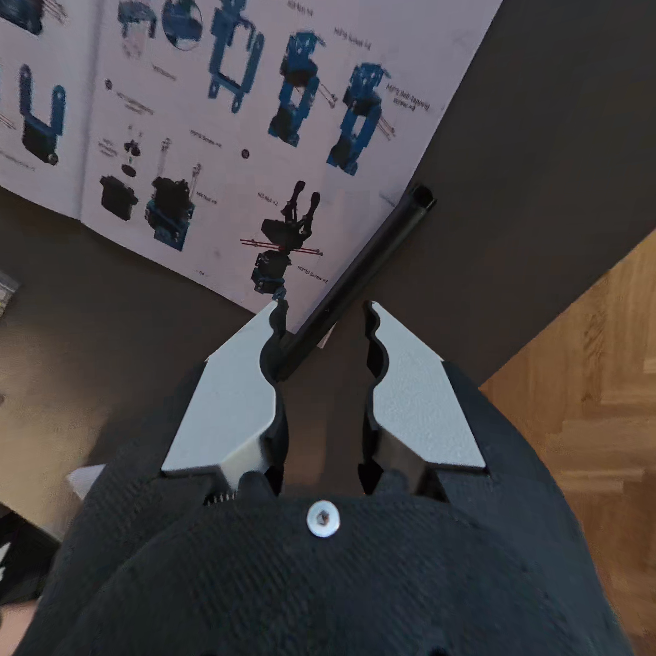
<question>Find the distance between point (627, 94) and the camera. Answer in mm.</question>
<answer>~132 millimeters</answer>
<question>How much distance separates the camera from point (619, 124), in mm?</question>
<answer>~135 millimeters</answer>
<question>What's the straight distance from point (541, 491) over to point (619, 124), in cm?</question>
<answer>~18.4 centimeters</answer>
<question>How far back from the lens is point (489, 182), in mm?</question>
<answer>~153 millimeters</answer>
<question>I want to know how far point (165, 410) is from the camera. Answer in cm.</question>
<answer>~7.6 centimeters</answer>
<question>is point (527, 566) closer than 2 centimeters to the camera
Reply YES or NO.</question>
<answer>NO</answer>
